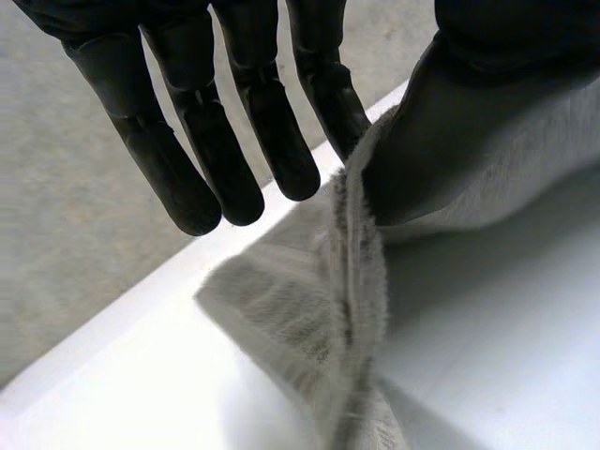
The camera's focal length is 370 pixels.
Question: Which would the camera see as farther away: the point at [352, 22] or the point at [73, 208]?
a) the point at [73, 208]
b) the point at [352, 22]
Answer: b) the point at [352, 22]

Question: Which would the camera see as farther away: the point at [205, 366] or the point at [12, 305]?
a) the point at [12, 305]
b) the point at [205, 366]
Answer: a) the point at [12, 305]

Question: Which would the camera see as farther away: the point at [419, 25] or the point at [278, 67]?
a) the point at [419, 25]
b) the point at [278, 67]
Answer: a) the point at [419, 25]

